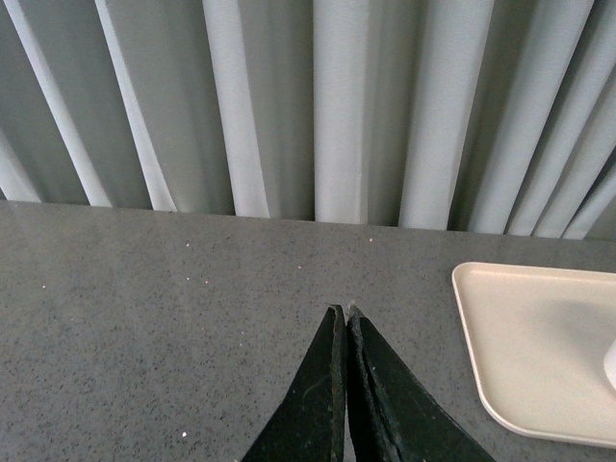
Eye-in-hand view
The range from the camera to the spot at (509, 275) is 481 mm.
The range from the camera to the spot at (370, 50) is 432 mm.
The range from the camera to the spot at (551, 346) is 387 mm.
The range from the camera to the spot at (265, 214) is 596 mm.
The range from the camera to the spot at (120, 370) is 364 mm.
